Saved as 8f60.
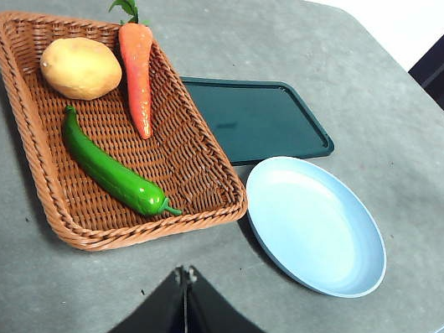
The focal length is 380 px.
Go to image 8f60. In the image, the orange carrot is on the left.
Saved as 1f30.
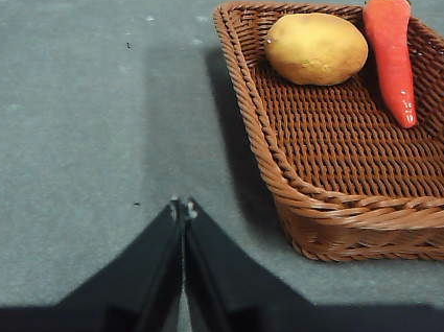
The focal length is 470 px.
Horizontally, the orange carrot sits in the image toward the right.
